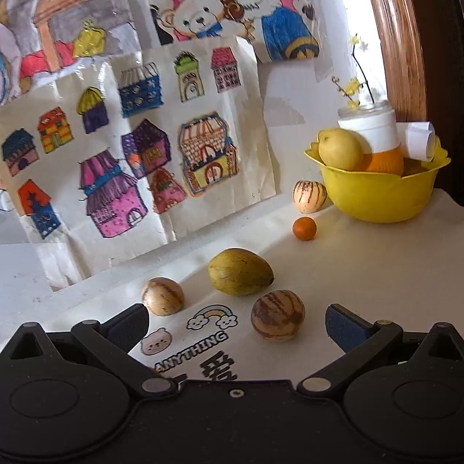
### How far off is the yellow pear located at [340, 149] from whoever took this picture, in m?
0.290 meters

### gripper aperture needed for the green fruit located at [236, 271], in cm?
6.6 centimeters

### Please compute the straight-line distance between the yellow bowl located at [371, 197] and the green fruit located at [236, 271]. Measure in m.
0.189 meters

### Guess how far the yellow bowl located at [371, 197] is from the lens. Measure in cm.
30.9 centimeters

